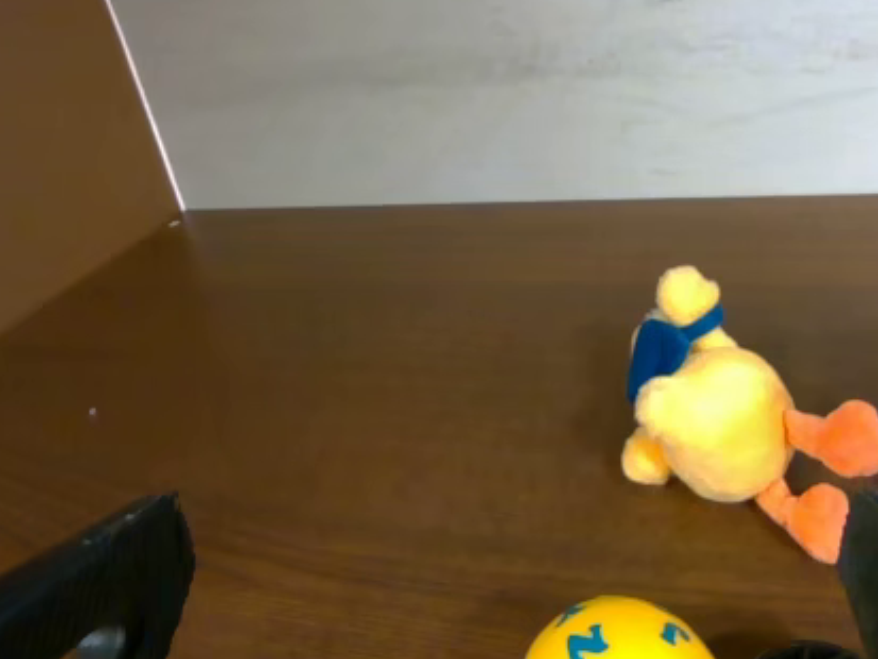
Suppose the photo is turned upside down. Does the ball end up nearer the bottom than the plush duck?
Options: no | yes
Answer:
no
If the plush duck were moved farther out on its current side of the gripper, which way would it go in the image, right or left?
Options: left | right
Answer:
right
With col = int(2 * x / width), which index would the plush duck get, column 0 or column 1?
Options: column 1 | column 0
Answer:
column 1
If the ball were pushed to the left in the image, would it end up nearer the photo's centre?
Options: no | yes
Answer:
yes
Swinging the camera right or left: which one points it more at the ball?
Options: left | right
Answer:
right
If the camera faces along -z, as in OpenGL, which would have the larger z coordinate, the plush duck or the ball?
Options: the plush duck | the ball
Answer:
the ball
